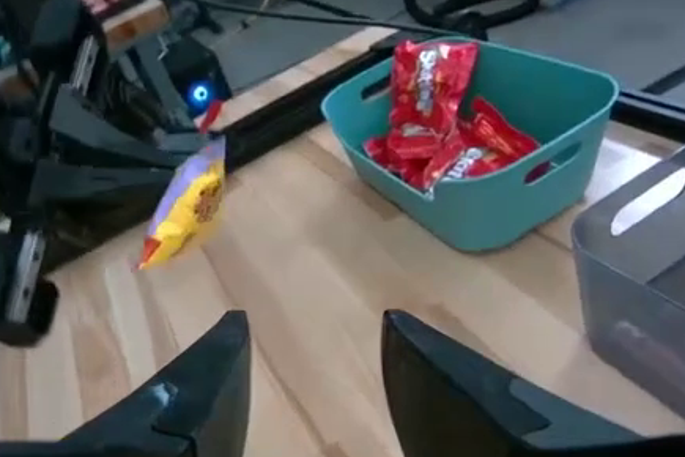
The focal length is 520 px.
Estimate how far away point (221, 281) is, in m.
0.444
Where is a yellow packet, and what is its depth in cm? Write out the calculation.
Position in the image: (181, 222)
Opposite edges: (165, 260), (221, 139)
Apparent span = √((221 - 165)² + (260 - 139)²) = 133 px
Actual span ≈ 6.4 cm
Distance = focal length · actual span / apparent span = 520 · 6.4 / 133 = 25.0 cm
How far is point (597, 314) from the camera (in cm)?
26.6
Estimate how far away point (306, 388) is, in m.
0.336
